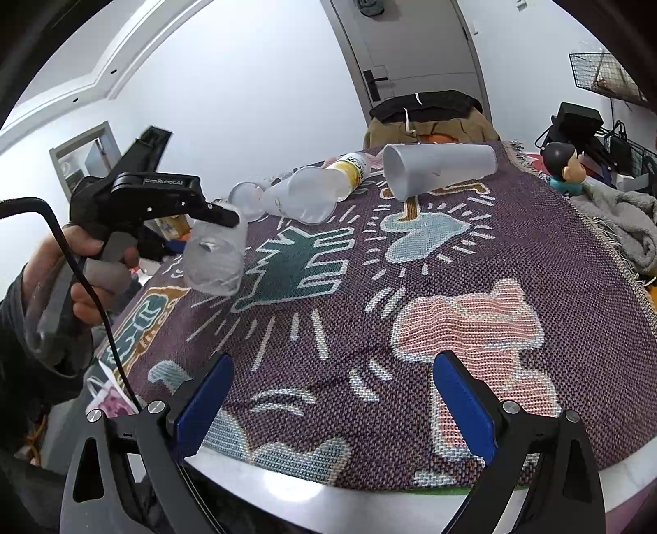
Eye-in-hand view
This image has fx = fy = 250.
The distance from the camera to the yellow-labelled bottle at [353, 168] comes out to 16.5 inches.
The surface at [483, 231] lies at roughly 9.3 inches from the camera.
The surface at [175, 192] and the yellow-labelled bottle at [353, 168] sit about 12.5 inches from each other.
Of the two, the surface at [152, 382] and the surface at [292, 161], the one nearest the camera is the surface at [152, 382].
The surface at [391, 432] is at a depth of 4.7 inches.
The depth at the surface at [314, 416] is 5.6 inches.
